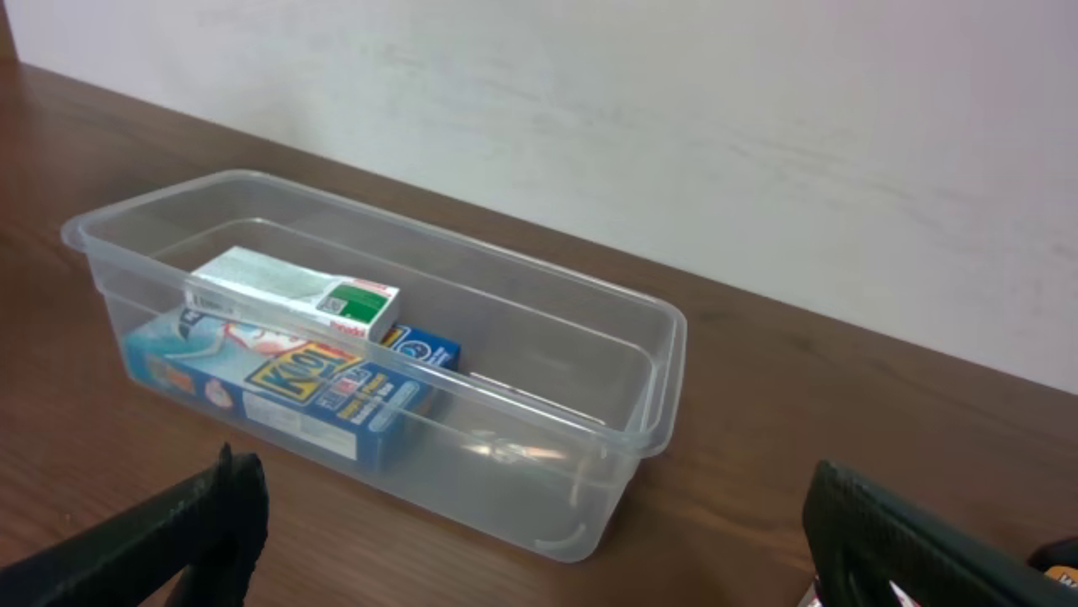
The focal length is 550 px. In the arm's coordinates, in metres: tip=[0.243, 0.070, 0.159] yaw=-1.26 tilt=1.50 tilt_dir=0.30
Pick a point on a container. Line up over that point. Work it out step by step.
Container: pixel (548, 420)
Where the gripper would land: below the image
Error right in the image ≈ 0.016 m
Error up in the image ≈ 0.107 m
Image right, in the arm's axes = (cos(yaw), sin(yaw)) = (cos(-1.26), sin(-1.26)) = (0.306, -0.952)
Image up, in the arm's axes = (-sin(yaw), cos(yaw)) = (0.952, 0.306)
Move = error right × image right + error up × image up = 0.016 × (0.306, -0.952) + 0.107 × (0.952, 0.306) = (0.107, 0.018) m
Goal = tip + move = (0.243, 0.070) + (0.107, 0.018) = (0.350, 0.088) m
Length of the move = √(0.107² + 0.018²) = 0.109 m
Lined up already (within 0.02 m)? 0.109 ≥ 0.02, so no
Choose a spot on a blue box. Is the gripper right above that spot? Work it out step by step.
Blue box: pixel (278, 380)
Where the gripper would land: below the image
Error right in the image ≈ -0.126 m
Error up in the image ≈ 0.174 m
Image right, in the arm's axes = (cos(yaw), sin(yaw)) = (cos(-1.26), sin(-1.26)) = (0.306, -0.952)
Image up, in the arm's axes = (-sin(yaw), cos(yaw)) = (0.952, 0.306)
Move = error right × image right + error up × image up = -0.126 × (0.306, -0.952) + 0.174 × (0.952, 0.306) = (0.127, 0.173) m
Goal = tip + move = (0.243, 0.070) + (0.127, 0.173) = (0.370, 0.243) m
Length of the move = √(0.127² + 0.173²) = 0.215 m
Lined up (within 0.02 m)? 0.215 ≥ 0.02, so no
